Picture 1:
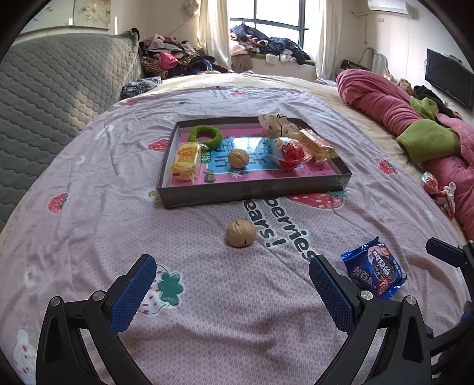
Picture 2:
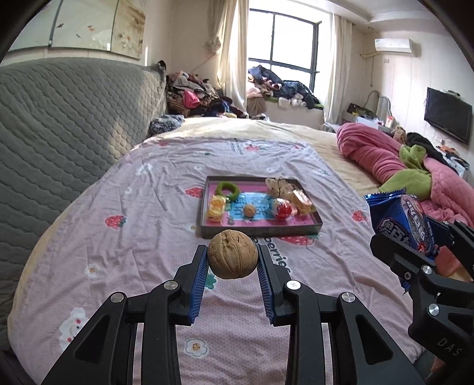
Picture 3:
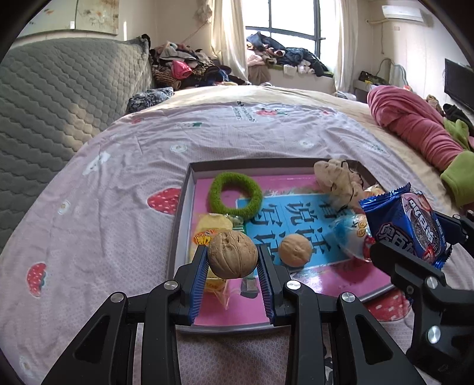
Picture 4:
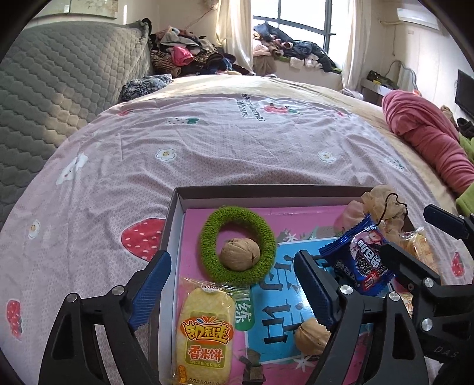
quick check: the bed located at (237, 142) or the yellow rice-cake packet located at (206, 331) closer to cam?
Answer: The yellow rice-cake packet.
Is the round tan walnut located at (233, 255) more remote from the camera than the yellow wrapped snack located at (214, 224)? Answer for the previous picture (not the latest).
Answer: No.
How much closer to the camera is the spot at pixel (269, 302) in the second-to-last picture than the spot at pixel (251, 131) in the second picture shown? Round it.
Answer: 119cm.
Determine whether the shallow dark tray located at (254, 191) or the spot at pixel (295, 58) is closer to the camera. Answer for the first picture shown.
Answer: The shallow dark tray located at (254, 191).
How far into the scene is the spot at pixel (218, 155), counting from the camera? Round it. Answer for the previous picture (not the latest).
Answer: 33cm.
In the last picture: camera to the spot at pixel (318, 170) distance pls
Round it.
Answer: 27cm.
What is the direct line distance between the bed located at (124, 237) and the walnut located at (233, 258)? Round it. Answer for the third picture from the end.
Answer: 37cm.
